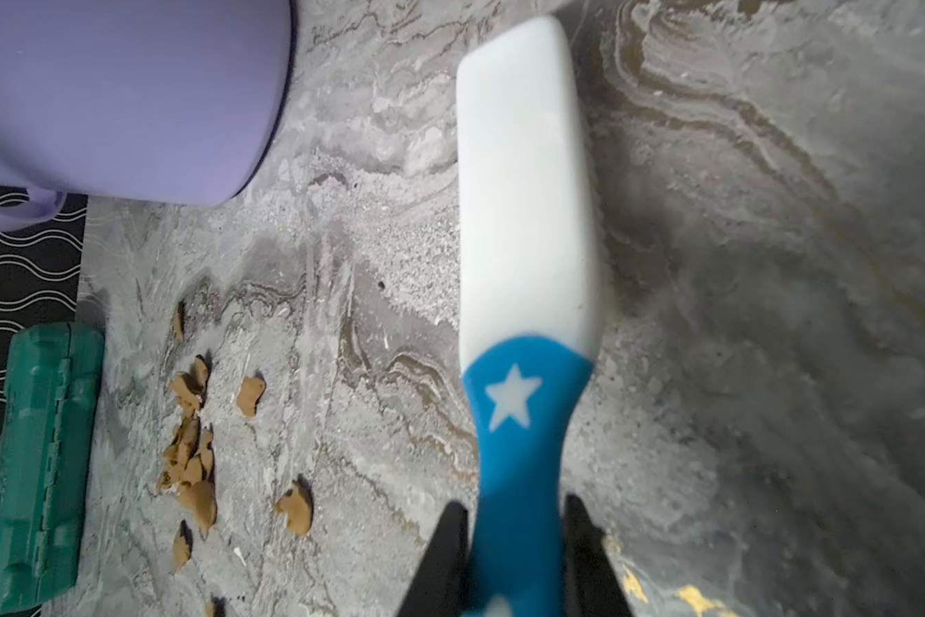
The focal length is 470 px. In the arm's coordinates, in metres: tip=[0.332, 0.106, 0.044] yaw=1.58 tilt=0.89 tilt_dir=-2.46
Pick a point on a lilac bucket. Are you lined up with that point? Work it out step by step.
Lilac bucket: at (53, 81)
Going straight down, the gripper lands at: (604, 491)
Gap right in the image ≈ -0.202 m
Gap up in the image ≈ 0.138 m
Image right, in the arm's axes = (cos(yaw), sin(yaw)) = (cos(1.58), sin(1.58)) = (-0.009, 1.000)
Image up, in the arm's axes = (-sin(yaw), cos(yaw)) = (-1.000, -0.009)
Move = gap right * image right + gap up * image up = -0.202 * (-0.009, 1.000) + 0.138 * (-1.000, -0.009) = (-0.136, -0.203) m
Target = tip + move = (0.332, 0.106) + (-0.136, -0.203) = (0.196, -0.097) m
Distance to move = sqrt((-0.136)^2 + (-0.203)^2) = 0.244 m
Lined up (within 0.02 m)? 0.244 >= 0.02, so no
